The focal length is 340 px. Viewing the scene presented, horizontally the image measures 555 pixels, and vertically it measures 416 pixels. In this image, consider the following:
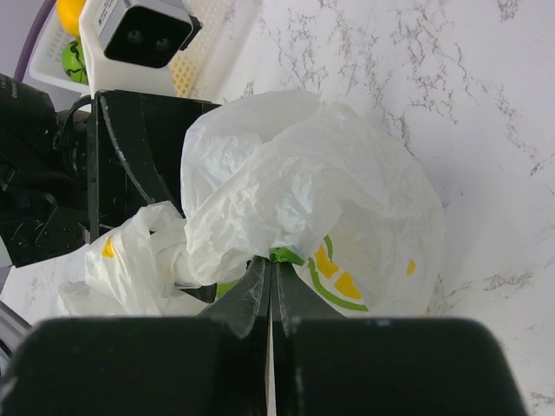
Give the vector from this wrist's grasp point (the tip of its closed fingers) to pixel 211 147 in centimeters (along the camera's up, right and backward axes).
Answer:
(5.0, -2.9, -1.4)

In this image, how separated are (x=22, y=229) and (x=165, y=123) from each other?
15.1cm

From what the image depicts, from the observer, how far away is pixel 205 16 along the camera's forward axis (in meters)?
0.558

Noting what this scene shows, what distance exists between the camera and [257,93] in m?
0.486

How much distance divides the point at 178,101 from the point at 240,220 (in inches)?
4.70

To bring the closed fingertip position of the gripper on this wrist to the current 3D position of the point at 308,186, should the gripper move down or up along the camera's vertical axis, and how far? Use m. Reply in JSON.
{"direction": "up", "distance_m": 0.030}

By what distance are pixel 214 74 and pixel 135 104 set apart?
38.0 centimetres

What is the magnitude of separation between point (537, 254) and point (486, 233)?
0.041 meters

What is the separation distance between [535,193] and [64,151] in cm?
39.4

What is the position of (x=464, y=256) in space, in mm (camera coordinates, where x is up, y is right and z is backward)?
(-45, 179, -319)

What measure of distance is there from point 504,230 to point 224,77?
16.76 inches

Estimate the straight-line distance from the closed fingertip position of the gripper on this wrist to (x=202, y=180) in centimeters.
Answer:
4.7

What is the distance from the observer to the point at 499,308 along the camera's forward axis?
0.296 m

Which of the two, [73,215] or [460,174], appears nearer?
[73,215]

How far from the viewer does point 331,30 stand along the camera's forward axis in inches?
17.90

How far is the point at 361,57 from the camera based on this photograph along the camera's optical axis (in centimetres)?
42.3

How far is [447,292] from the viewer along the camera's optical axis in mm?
318

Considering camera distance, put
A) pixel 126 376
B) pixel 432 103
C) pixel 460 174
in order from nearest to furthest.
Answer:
pixel 126 376
pixel 460 174
pixel 432 103

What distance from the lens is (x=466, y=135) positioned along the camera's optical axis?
1.130 ft

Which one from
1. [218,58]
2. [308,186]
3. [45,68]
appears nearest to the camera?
[308,186]

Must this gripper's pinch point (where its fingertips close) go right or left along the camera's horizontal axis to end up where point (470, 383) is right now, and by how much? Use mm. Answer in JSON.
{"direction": "right", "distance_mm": 19}

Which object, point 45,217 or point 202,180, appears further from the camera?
point 45,217

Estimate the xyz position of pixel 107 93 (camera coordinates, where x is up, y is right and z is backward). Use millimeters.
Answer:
(61, -90, -179)

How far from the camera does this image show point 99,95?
0.595 feet

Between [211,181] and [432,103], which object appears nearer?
[211,181]

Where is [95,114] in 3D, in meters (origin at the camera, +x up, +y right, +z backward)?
(0.052, -0.099, -0.185)

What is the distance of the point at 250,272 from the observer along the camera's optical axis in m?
0.113
